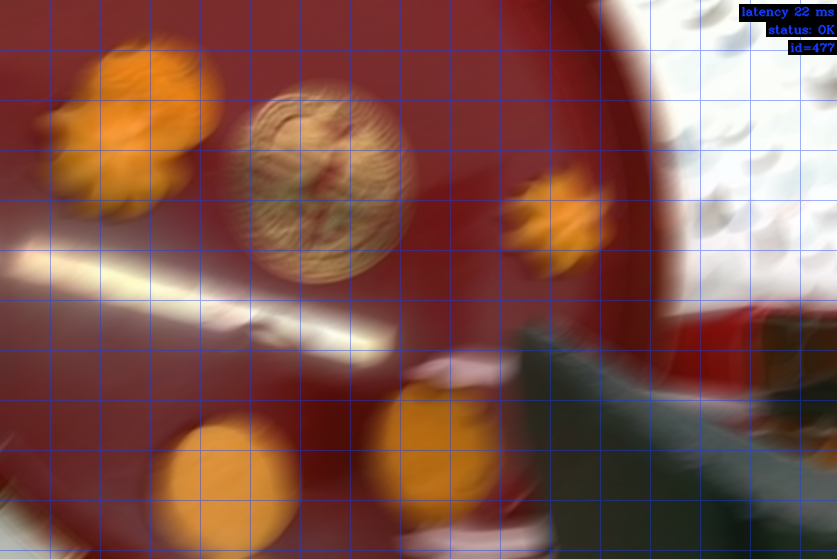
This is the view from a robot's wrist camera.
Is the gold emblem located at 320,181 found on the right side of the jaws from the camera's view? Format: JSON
{"value": true}
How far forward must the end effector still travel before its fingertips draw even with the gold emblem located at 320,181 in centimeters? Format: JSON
{"value_cm": 13.9}
